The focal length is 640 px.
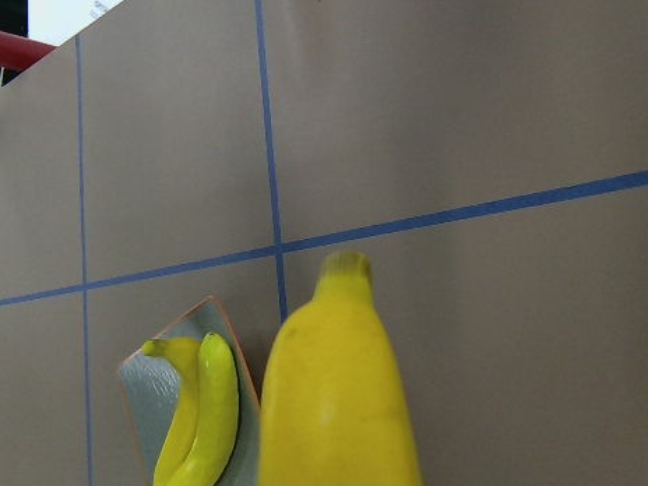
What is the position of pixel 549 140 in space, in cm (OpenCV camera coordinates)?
(17.2, -7.9, 50.0)

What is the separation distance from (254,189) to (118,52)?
0.367 meters

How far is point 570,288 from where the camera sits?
488mm

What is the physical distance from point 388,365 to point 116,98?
33.31 inches

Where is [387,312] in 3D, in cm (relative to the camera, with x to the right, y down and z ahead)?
(5.7, 6.2, 59.2)

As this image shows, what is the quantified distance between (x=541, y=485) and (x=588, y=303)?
0.141m

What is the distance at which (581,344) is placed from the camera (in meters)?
0.482

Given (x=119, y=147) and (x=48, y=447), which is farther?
(x=48, y=447)

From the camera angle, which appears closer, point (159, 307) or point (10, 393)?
point (159, 307)

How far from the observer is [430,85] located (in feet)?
1.865

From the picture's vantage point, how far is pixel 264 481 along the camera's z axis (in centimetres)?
14.5

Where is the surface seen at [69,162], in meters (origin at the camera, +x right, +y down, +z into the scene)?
(-0.400, -0.126, 0.987)

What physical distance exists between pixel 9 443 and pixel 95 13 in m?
0.780

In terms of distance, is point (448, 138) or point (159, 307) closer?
point (448, 138)

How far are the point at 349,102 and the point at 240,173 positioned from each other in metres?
0.167

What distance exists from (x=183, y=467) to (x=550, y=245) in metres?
0.419

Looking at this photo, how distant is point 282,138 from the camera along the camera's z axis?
2.250ft

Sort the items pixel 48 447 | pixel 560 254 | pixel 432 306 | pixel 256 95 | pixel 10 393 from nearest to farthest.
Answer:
pixel 560 254 → pixel 432 306 → pixel 256 95 → pixel 48 447 → pixel 10 393

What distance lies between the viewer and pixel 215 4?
76.7 centimetres

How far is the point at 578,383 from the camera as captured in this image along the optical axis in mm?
483

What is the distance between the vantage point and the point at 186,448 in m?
0.675

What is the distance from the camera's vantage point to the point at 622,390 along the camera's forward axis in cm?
46.4

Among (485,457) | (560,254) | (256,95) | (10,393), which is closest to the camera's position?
(560,254)
